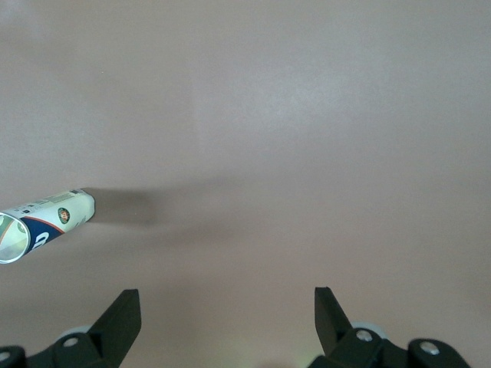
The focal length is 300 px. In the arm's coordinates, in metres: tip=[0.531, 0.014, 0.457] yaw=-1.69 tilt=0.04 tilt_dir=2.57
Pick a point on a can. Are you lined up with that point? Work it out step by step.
Can: pixel (29, 225)
Going straight down, the gripper lands at: (244, 179)
Gap right in the picture ≈ -0.309 m
Gap up in the picture ≈ -0.035 m
Picture right, in the arm's axes = (cos(yaw), sin(yaw)) = (cos(-1.69), sin(-1.69)) = (-0.119, -0.993)
Picture up, in the arm's axes = (-sin(yaw), cos(yaw)) = (0.993, -0.119)
Move = gap right * picture right + gap up * picture up = -0.309 * (-0.119, -0.993) + (-0.035) * (0.993, -0.119) = (0.002, 0.311) m
Goal = tip + move = (0.531, 0.014) + (0.002, 0.311) = (0.533, 0.325) m
Length of the move = sqrt(0.002^2 + 0.311^2) = 0.311 m
Lined up (within 0.02 m)? 0.311 >= 0.02, so no
